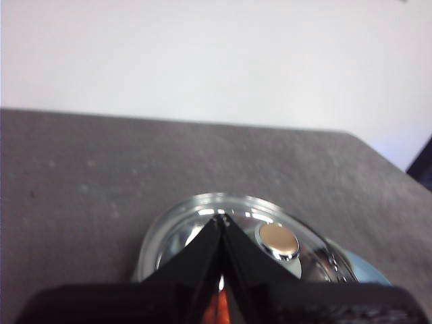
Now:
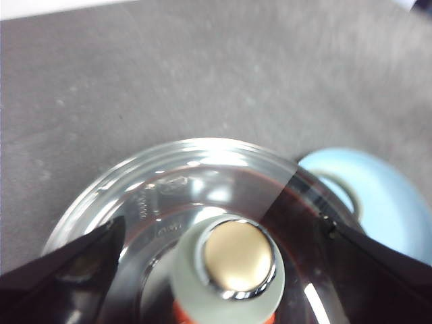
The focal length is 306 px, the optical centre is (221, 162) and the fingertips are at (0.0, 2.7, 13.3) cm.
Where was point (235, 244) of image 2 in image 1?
[276, 236]
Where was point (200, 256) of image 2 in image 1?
[258, 237]
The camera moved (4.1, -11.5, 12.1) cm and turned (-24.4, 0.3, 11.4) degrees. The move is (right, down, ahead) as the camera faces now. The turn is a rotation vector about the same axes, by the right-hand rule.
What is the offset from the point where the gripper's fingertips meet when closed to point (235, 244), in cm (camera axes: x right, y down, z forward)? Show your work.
Same point in image 1: (276, 236)
Lens distortion: small
With the camera's turn undone = (276, 236) rotated by (24.4, -0.3, -11.4) degrees = (275, 92)
Shift in y = 92 - 244 = -152 px
Pixels from centre = 92 - 162 = -70 px
Depth = (focal length * move down - pixels from centre * move ahead) / shift = (306 * (-11.5) - (-70) * 12.1) / (-152) = (-3519 - (-847)) / (-152) = -2672 / (-152) = 17.6 cm
Right of the camera = (x - centre x) * depth / focal length = (235 - 221) * 17.6 / 306 = 0.8 cm
Down from the camera = (y - centre y) * depth / focal length = (244 - 162) * 17.6 / 306 = 4.7 cm
From the fingertips = (right, down, depth) - fingertips = (0.8, 4.7, 17.6) - (0.0, 2.7, 13.3) = (0.8, 2.0, 4.3) cm
Between the fingers? no
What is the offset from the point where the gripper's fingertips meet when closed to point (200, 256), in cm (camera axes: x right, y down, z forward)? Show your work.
Same point in image 1: (258, 237)
Lens distortion: small
With the camera's turn undone = (258, 237) rotated by (24.4, -0.3, -11.4) degrees = (257, 97)
Shift in y = 97 - 256 = -159 px
Pixels from centre = 97 - 162 = -65 px
Depth = (focal length * move down - pixels from centre * move ahead) / shift = (306 * (-11.5) - (-65) * 12.1) / (-159) = (-3519 - (-786.5)) / (-159) = -2732.5 / (-159) = 17.2 cm
Right of the camera = (x - centre x) * depth / focal length = (200 - 221) * 17.2 / 306 = -1.2 cm
Down from the camera = (y - centre y) * depth / focal length = (256 - 162) * 17.2 / 306 = 5.3 cm
From the fingertips = (right, down, depth) - fingertips = (-1.2, 5.3, 17.2) - (0.0, 2.7, 13.3) = (-1.2, 2.6, 3.9) cm
Between the fingers? no
